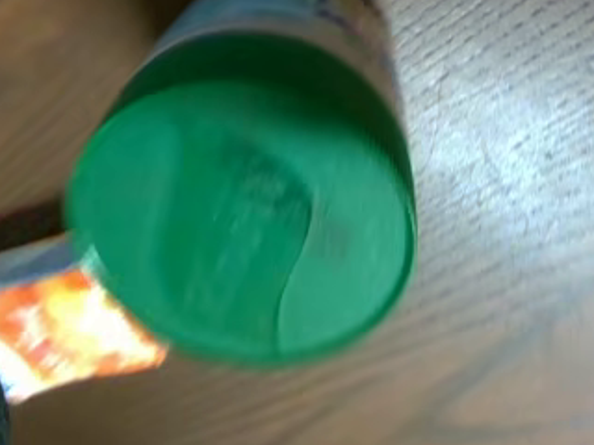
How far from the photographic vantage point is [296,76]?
10.5 centimetres

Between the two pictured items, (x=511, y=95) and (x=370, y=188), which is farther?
(x=511, y=95)

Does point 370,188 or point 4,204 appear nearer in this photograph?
point 370,188

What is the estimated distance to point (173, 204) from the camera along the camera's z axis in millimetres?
112

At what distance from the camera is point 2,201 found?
0.721 feet

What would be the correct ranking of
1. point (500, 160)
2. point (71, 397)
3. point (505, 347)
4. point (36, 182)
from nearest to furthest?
point (500, 160)
point (36, 182)
point (505, 347)
point (71, 397)

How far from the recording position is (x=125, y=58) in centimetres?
18.4

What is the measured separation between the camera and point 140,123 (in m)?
0.105

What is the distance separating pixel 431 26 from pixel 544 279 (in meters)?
0.104

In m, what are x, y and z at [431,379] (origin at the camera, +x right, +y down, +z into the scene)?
(0.056, 0.065, 0.254)

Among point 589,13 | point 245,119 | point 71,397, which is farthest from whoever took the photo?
point 71,397

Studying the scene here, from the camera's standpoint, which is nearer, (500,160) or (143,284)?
(143,284)

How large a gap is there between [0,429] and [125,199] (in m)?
0.043

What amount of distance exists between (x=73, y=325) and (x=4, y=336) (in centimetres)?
2.6

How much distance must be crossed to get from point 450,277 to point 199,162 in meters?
0.140

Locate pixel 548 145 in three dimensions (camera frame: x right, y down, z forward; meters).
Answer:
(0.079, -0.024, 0.188)

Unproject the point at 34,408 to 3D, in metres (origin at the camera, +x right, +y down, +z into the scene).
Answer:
(-0.124, 0.088, 0.289)

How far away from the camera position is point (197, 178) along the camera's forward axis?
0.109m

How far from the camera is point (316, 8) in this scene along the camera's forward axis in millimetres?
134

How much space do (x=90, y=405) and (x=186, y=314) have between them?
0.188 metres

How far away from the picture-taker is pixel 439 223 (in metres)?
0.209

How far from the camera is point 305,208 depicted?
109 mm
